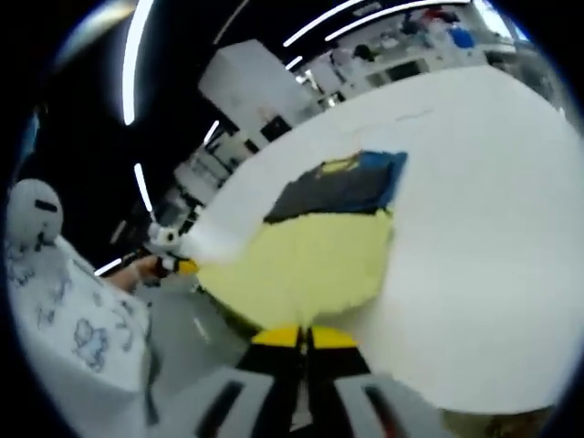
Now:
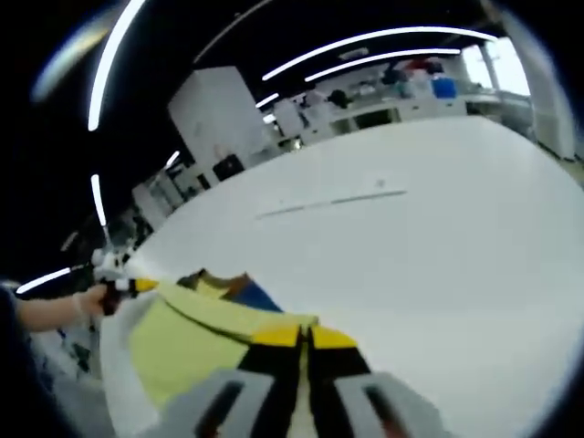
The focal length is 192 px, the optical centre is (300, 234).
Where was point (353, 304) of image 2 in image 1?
[420, 144]
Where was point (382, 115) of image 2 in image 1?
[412, 66]
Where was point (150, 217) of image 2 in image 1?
[197, 193]
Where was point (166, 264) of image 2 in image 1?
[271, 184]
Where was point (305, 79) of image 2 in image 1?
[325, 39]
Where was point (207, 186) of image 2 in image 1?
[255, 150]
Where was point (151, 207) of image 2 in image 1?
[197, 184]
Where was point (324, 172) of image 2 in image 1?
[383, 109]
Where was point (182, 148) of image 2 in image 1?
[223, 119]
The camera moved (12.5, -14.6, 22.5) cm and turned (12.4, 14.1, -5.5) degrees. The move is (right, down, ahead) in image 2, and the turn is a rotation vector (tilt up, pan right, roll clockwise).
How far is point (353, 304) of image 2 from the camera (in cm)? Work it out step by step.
In image 1: (420, 144)
Lens distortion: too large to triangulate
Depth by eye ~ 15.1 cm
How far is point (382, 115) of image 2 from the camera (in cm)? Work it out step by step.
In image 1: (412, 66)
Lens distortion: too large to triangulate
Depth by eye ~ 237.0 cm
